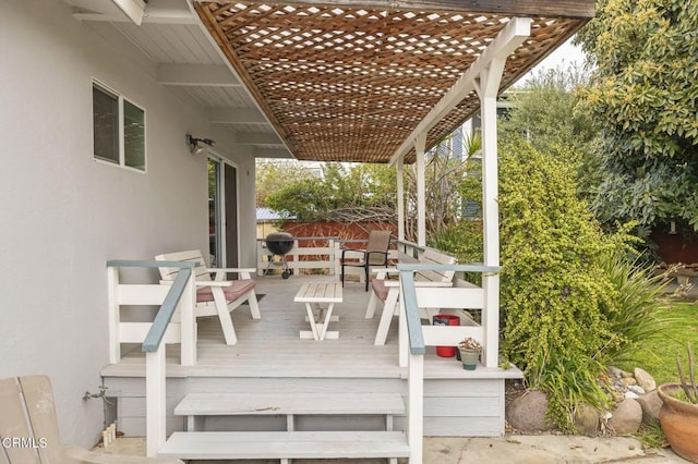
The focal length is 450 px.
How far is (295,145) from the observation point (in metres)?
6.55

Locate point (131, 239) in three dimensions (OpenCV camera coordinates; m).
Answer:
(-1.76, 0.06, 3.62)

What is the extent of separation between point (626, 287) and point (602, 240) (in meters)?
0.59

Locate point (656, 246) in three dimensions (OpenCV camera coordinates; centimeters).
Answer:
(533, 26, 777)

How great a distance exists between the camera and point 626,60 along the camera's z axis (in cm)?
701

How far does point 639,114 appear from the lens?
6.57 meters

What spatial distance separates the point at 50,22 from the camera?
2.60 metres

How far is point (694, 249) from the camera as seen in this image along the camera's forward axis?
8.25 metres

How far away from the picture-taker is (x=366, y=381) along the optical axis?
3.12 meters

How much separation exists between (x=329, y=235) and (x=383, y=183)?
1.88m

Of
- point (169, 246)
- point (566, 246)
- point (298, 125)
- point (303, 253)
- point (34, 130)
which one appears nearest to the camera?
point (34, 130)

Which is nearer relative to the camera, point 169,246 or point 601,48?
point 169,246

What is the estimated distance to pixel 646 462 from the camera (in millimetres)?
2748

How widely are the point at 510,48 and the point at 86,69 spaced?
2.76 metres

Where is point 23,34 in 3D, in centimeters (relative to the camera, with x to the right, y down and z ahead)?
(-173, -105, 237)

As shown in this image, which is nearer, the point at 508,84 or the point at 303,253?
the point at 508,84

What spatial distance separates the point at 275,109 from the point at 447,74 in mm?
1842

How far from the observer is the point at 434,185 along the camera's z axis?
28.5 feet

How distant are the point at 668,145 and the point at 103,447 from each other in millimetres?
7770

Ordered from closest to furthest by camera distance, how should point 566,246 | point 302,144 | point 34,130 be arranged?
point 34,130, point 566,246, point 302,144

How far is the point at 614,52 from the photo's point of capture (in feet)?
23.0

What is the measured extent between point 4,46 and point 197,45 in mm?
1759
